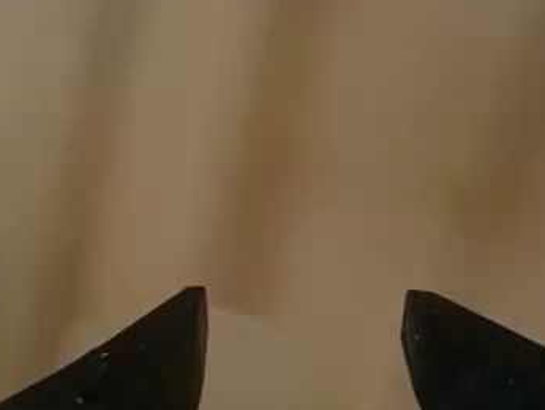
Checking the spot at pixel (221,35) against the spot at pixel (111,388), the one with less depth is the spot at pixel (111,388).
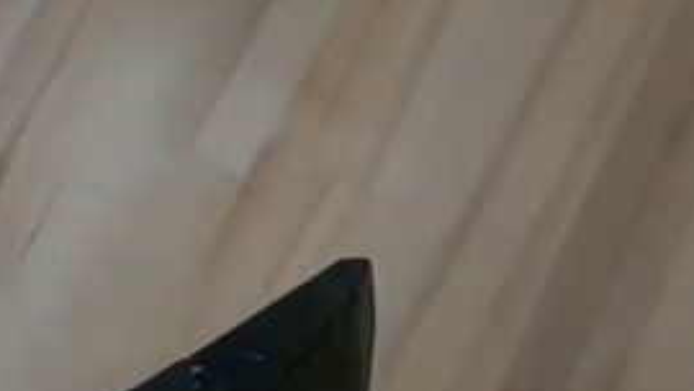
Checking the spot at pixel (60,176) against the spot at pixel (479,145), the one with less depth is the spot at pixel (479,145).
